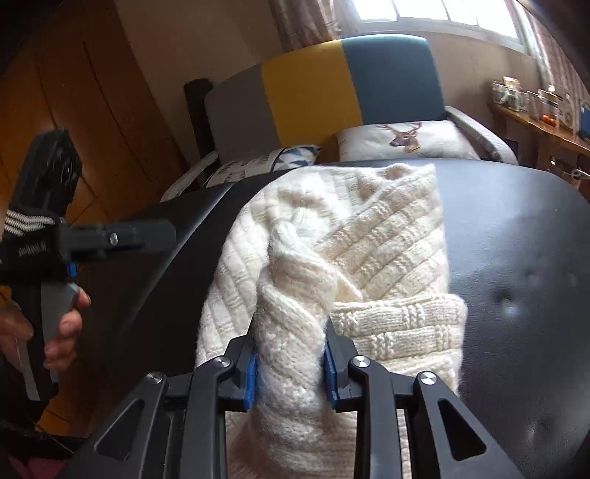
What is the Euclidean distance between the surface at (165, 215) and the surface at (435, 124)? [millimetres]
960 millimetres
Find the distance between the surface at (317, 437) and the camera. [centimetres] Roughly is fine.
7 centimetres
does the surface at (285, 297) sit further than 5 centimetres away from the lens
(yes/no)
yes
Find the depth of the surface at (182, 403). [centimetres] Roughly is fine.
6 centimetres
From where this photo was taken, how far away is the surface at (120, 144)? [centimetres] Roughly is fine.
101 centimetres
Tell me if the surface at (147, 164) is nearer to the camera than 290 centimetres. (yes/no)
yes
